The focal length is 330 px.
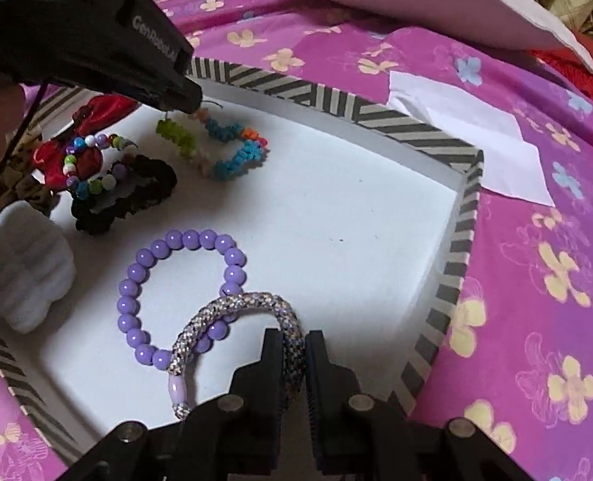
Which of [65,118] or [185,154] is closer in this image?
[185,154]

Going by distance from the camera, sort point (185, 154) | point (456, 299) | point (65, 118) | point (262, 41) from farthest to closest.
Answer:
point (262, 41) → point (65, 118) → point (185, 154) → point (456, 299)

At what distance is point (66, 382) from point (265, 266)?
0.384 ft

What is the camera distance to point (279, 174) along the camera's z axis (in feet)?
0.621

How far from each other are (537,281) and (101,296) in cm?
24.2

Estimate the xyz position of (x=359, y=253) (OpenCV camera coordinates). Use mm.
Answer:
(31, 6, 159)

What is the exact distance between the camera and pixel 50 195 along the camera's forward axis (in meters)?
0.175

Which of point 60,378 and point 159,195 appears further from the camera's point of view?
point 159,195

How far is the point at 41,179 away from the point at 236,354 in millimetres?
210

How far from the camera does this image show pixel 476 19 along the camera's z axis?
27.5cm

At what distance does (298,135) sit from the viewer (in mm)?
208

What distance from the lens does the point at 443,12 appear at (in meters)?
0.288

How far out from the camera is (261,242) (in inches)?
6.40

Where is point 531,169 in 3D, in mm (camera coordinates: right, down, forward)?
(180, -57, 198)

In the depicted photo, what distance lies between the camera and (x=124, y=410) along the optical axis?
0.375 feet

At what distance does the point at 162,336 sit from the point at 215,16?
41.6cm

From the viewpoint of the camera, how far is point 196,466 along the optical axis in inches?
2.07

